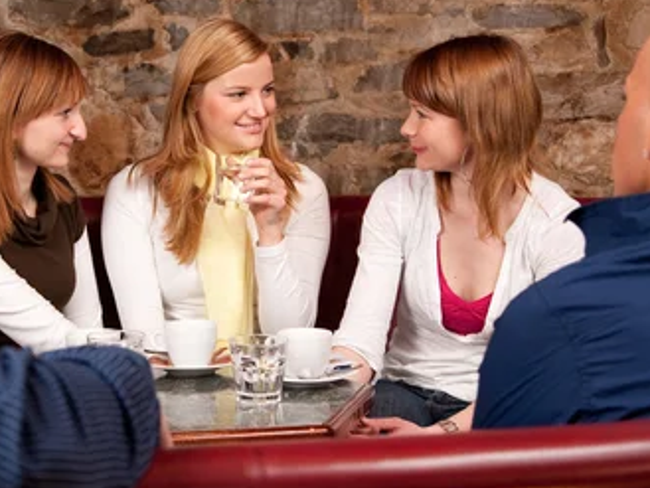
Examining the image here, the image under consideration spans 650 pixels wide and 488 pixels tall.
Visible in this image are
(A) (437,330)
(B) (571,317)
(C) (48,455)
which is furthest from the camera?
(A) (437,330)

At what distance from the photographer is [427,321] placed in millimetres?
3211

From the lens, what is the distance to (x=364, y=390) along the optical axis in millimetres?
2488

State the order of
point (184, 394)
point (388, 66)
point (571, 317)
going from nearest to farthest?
point (571, 317)
point (184, 394)
point (388, 66)

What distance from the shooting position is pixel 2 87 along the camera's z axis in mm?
3167

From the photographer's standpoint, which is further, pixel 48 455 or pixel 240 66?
pixel 240 66

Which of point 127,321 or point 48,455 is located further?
point 127,321

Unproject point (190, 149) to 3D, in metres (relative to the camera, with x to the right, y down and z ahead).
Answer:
(-0.36, -0.26, 3.46)

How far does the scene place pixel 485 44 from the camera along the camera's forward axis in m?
3.25

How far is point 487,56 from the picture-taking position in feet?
10.6

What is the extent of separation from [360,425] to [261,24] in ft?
7.11

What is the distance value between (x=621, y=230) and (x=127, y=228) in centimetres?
190

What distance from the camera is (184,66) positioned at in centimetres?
343

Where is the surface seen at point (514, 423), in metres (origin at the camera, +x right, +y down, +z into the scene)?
(0.24, 0.23, 1.65)

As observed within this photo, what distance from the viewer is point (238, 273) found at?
3.40 metres

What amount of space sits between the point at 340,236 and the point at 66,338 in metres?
1.28

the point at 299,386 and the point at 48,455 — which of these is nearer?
the point at 48,455

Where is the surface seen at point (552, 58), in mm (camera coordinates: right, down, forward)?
(766, -629, 4416)

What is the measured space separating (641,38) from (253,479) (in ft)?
11.3

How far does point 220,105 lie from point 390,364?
81 cm

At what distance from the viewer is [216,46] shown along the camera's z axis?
340cm

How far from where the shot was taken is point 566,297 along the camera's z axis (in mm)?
1570

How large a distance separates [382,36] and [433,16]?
185 millimetres
